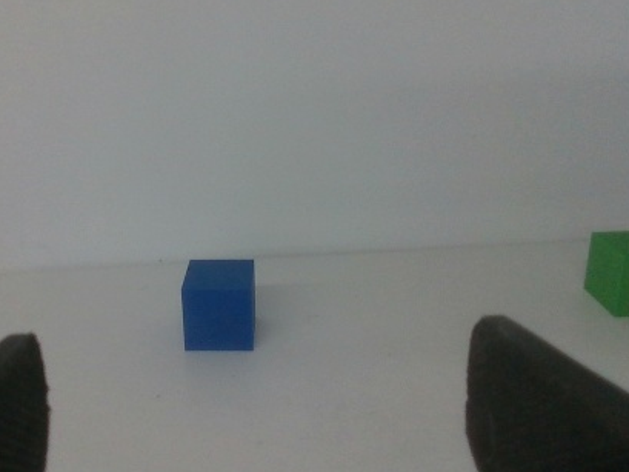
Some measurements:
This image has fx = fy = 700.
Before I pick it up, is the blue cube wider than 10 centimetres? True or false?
False.
